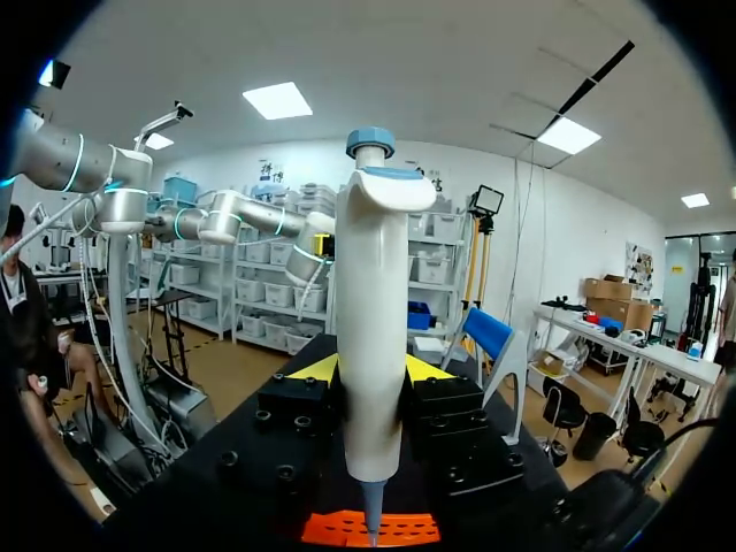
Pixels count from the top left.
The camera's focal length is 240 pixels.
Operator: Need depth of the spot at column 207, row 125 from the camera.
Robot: 218.4 cm or so.
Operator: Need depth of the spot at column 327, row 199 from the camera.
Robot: 233.9 cm or so.
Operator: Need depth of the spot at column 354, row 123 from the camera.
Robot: 239.7 cm or so.
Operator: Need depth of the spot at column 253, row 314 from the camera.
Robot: 266.4 cm or so.
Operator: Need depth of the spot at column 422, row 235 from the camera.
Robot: 221.1 cm or so.
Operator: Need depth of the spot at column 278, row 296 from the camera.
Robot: 232.9 cm or so.
